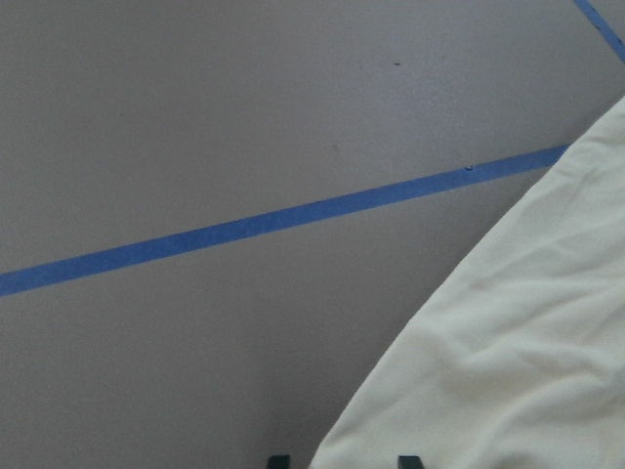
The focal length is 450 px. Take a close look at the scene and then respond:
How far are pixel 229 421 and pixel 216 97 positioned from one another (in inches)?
6.21

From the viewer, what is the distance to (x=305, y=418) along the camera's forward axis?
0.168 metres

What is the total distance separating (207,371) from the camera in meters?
0.173

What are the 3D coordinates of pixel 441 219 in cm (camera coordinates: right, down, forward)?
(6.0, -0.8, 21.1)

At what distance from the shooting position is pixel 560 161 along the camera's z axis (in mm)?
228

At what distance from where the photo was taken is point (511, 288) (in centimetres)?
19.4

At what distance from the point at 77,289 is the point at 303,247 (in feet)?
0.309

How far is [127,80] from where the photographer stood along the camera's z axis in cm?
23.7

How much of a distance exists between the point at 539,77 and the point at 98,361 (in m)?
0.267

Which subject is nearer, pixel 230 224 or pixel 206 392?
pixel 206 392

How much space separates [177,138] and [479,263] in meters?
0.153

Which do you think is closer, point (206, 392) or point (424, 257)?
point (206, 392)

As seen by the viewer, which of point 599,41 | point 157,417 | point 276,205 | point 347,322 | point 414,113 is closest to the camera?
point 157,417

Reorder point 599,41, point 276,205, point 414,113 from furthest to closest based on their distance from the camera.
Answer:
point 599,41, point 414,113, point 276,205

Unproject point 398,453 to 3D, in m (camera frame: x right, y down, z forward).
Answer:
(0.030, 0.076, 0.160)

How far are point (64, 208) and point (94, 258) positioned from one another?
0.029m

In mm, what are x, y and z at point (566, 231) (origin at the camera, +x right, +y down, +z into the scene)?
(118, -3, 211)

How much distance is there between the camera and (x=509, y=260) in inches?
7.92

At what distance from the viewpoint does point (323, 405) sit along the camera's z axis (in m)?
0.171

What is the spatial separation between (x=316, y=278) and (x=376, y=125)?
0.300 feet

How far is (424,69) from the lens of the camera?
256 millimetres

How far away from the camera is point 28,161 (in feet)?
0.690
